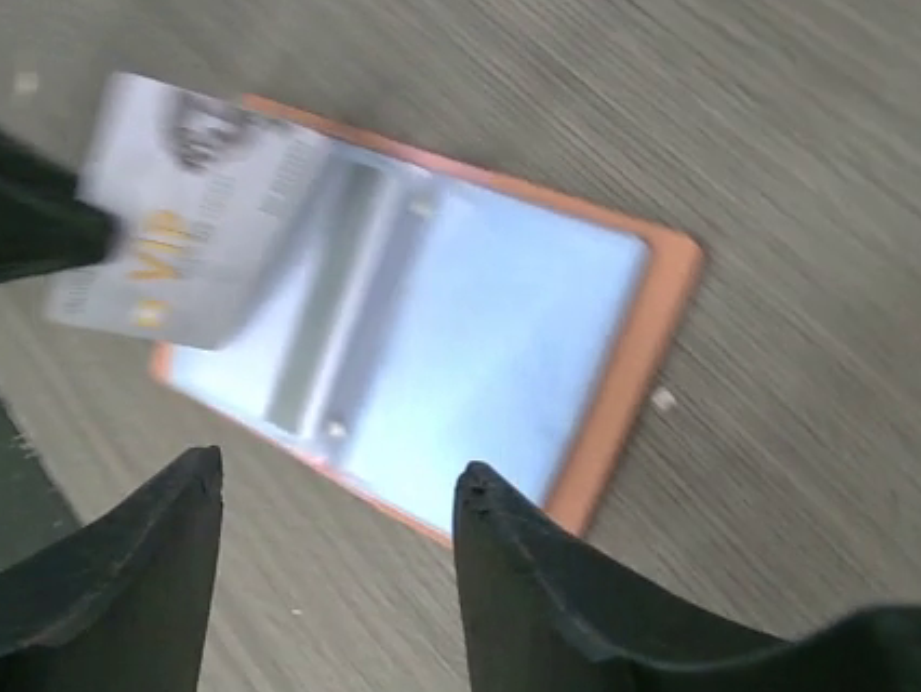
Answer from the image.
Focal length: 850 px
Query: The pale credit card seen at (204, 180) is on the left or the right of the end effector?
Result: left
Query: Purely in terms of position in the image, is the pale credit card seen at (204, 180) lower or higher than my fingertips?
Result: higher
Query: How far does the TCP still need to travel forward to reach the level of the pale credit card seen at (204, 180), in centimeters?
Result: 9.9 cm
